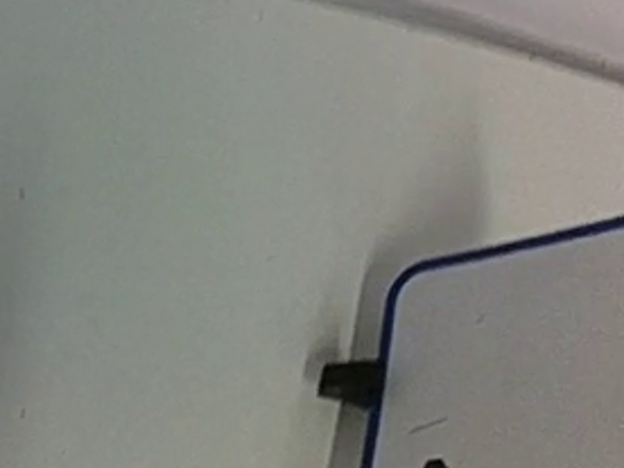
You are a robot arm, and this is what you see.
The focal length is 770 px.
As for the point at column 44, row 96 and the point at column 591, row 80, the farther away is the point at column 591, row 80.
As for the point at column 487, row 145 and the point at column 12, row 453, the farther away is the point at column 487, row 145.
As for the point at column 489, row 179 and the point at column 338, row 403, the farther away is the point at column 489, row 179.
Measured in 3D, the distance from the point at column 489, row 179 to the point at column 12, row 453 is thirty centimetres.
The camera sees the point at column 340, row 46 at a depth of forty-five centimetres.
Measured in 3D, the distance from the point at column 44, row 96 to the point at column 487, row 145 is twenty-six centimetres.
